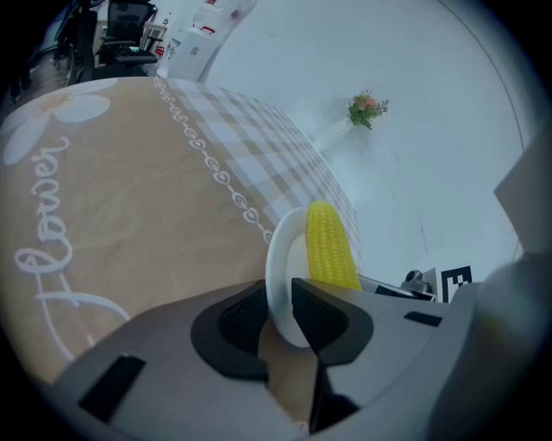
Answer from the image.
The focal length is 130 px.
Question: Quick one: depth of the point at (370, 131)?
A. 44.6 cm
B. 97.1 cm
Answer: A. 44.6 cm

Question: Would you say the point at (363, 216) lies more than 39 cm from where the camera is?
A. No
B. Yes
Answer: B. Yes

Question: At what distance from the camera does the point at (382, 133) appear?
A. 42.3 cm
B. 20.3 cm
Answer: A. 42.3 cm

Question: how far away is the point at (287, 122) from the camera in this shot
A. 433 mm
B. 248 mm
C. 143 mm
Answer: A. 433 mm

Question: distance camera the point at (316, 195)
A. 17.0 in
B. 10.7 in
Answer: B. 10.7 in

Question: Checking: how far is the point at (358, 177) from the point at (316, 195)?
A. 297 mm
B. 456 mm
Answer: B. 456 mm

